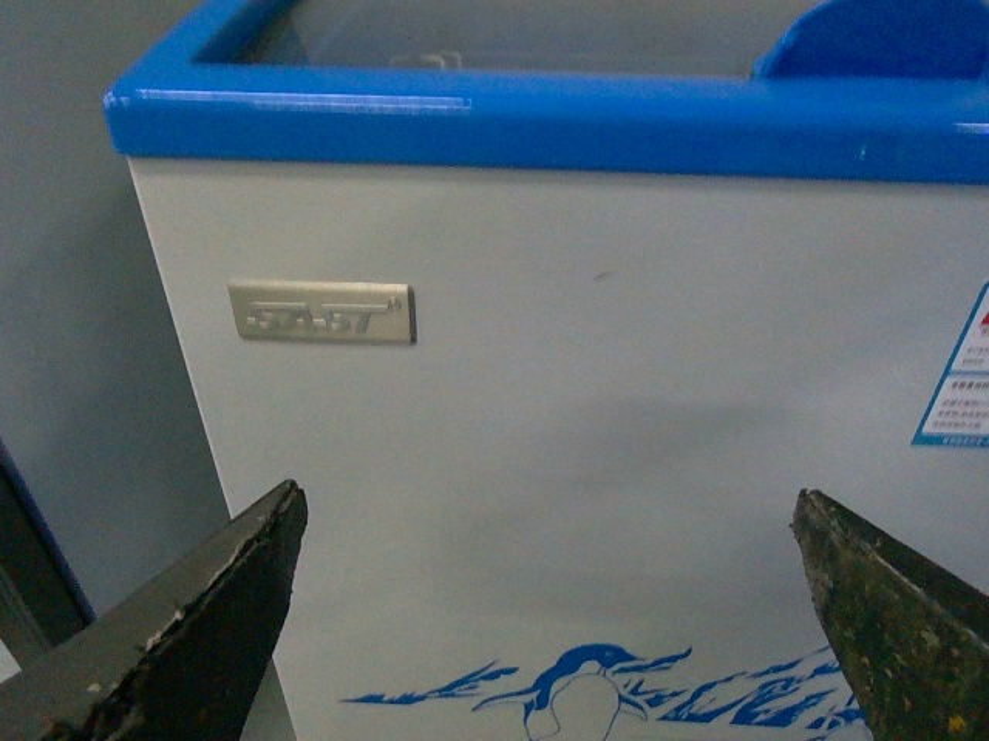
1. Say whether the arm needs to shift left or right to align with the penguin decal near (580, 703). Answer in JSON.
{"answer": "right"}
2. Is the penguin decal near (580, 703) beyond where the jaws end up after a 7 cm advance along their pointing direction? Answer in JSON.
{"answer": true}
